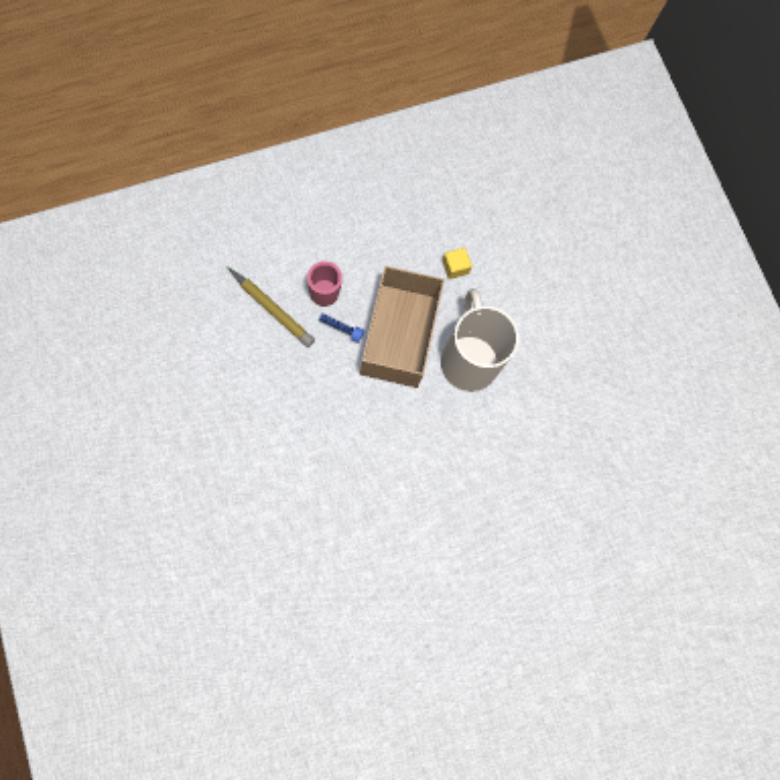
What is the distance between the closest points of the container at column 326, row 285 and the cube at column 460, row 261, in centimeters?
13.5 centimetres
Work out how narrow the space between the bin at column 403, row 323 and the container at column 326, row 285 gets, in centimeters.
4.6 centimetres
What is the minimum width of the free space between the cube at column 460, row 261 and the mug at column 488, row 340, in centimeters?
4.5 centimetres
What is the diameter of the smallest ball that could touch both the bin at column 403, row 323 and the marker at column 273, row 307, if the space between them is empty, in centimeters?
6.3 centimetres
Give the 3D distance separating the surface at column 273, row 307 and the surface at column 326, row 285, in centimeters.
7.4 centimetres
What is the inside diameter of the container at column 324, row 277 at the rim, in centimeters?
3.3 centimetres
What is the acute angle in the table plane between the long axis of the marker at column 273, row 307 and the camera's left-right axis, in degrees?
42 deg
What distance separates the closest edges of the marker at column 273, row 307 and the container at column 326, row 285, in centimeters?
3.5 centimetres
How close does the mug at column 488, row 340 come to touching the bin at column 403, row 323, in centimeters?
2.0 centimetres
